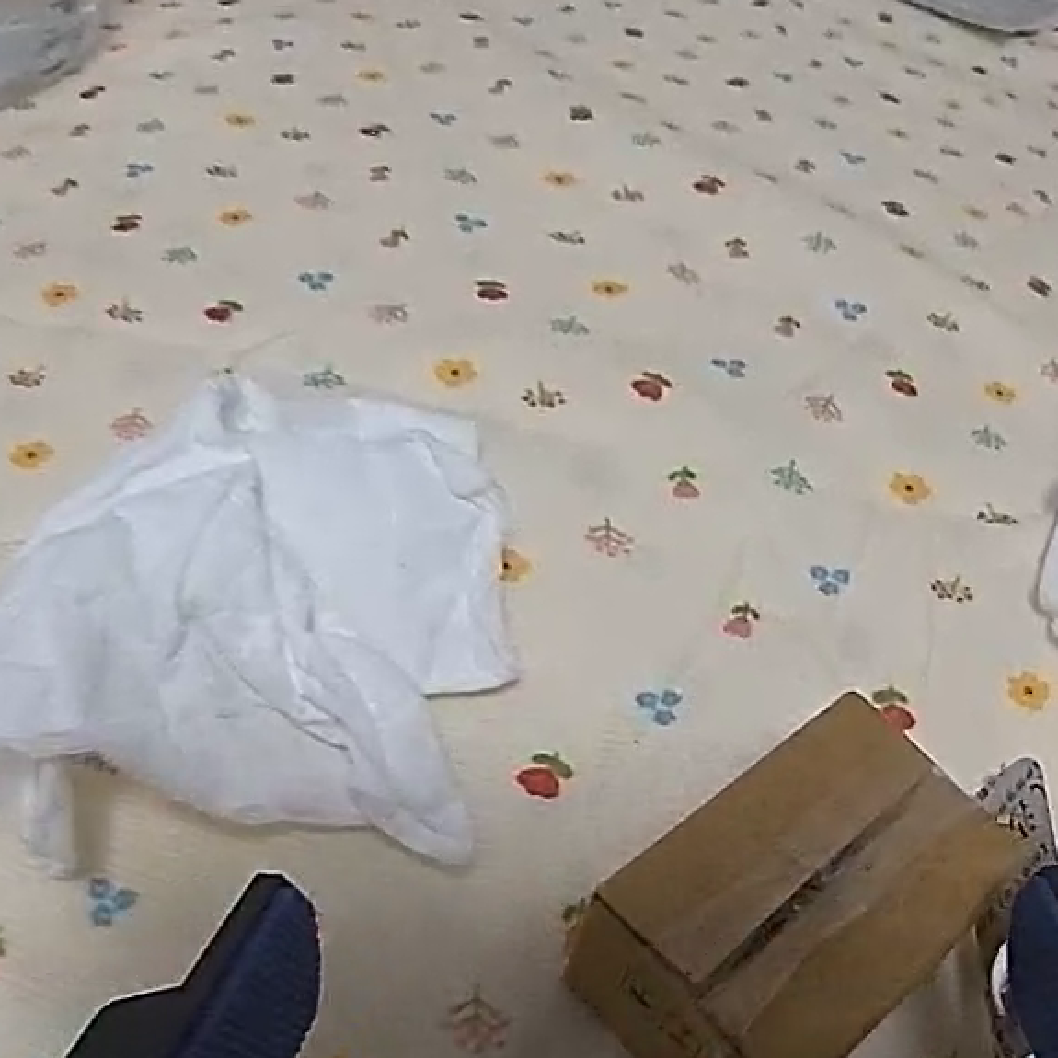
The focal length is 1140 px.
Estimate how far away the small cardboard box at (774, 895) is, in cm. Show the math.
Real size ≈ 3.1 cm
Edges: (694, 814), (888, 1010)
Apparent size = √((888 - 694)² + (1010 - 814)²) = 276 px
Distance from the camera = focal length × real size / apparent size = 1140 × 3.1 / 276 = 12.8 cm
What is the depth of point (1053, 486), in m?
0.22
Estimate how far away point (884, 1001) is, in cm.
11.5
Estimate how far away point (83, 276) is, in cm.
21.5
